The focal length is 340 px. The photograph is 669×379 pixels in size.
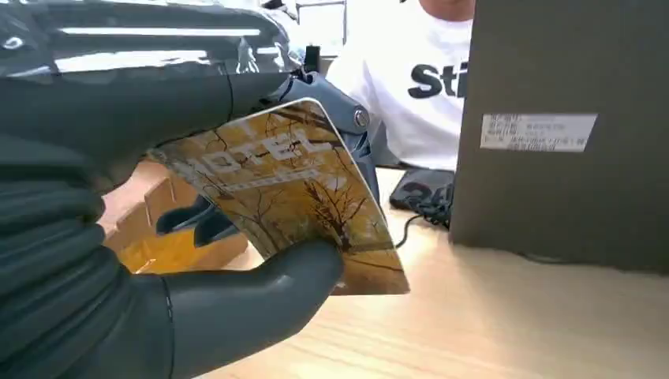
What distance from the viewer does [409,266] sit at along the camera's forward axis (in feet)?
1.14
